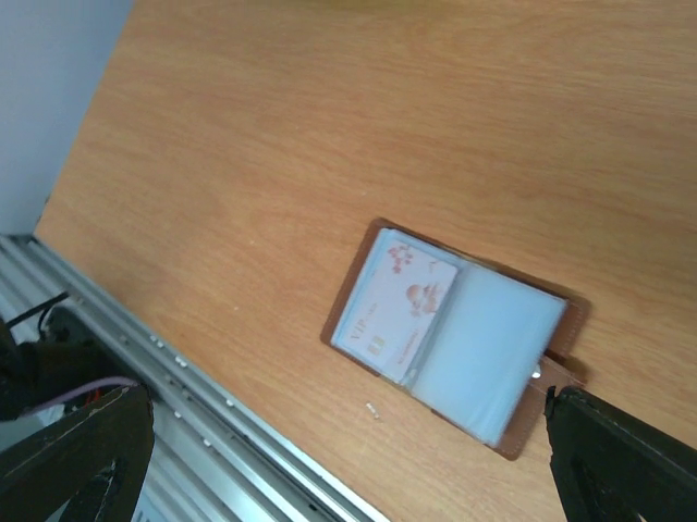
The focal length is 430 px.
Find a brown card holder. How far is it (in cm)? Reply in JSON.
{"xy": [555, 374], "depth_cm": 24.2}
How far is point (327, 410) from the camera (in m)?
0.321
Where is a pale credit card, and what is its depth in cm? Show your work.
Position in the image: (393, 312)
Opposite edges: (367, 362), (424, 252)
Apparent size = √((424 - 367)² + (362 - 252)²) = 124 px
True size ≈ 8.6 cm
Depth = focal length × true size / apparent size = 430 × 8.6 / 124 = 29.8 cm
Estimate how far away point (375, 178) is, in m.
0.339
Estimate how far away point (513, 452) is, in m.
0.254
